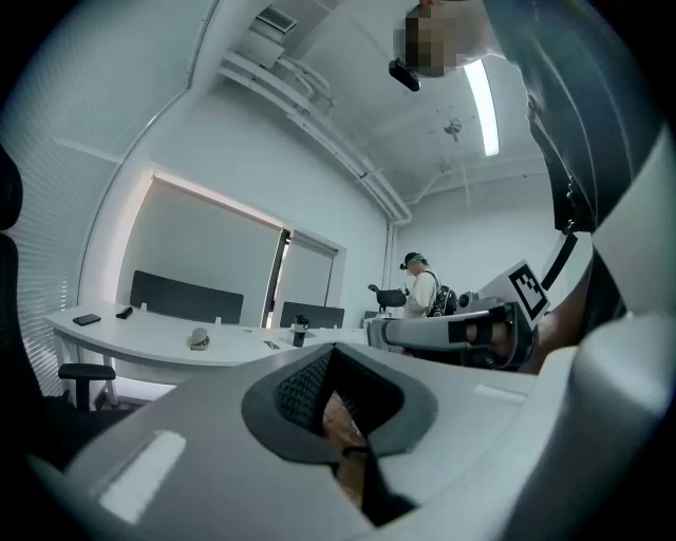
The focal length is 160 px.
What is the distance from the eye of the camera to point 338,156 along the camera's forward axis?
1781 millimetres

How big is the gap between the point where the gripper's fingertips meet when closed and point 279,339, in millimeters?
1113

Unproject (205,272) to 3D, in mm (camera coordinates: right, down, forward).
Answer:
(-1054, 34, 1084)

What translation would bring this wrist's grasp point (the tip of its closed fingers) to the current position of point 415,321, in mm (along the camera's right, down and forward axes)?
(65, -4, 23)

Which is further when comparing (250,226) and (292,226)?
(292,226)

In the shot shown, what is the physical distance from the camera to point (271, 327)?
4.987 feet

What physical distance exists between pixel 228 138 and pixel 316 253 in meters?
1.555

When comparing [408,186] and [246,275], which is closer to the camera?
[246,275]

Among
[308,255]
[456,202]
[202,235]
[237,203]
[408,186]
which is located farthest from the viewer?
[408,186]

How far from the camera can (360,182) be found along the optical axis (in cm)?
240.4

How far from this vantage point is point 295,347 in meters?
0.971

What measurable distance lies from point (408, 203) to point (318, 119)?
223.0cm

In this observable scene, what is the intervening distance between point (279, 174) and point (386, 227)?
7.377ft

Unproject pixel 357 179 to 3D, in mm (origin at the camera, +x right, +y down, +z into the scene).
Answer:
(340, -1386, 2285)

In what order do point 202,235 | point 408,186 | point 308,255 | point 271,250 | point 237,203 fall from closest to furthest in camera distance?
point 202,235 < point 237,203 < point 271,250 < point 308,255 < point 408,186

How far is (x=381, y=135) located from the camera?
2.052 meters

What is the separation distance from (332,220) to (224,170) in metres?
1.289

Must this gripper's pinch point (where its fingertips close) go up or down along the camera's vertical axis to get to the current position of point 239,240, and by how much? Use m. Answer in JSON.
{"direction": "up", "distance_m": 0.301}

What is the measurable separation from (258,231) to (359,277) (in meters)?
1.486

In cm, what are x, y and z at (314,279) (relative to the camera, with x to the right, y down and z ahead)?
(-26.7, 14.3, 196.4)

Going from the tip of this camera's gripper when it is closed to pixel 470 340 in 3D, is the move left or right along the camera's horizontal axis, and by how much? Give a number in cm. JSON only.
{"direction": "right", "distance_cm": 11.3}

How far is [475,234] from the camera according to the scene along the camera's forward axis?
2195 mm

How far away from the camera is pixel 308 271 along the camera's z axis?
1906 millimetres

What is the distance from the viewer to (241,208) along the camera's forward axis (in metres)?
1.298

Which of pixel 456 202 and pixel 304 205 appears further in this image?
pixel 456 202

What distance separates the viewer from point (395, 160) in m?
2.469

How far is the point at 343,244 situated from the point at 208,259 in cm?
152.8
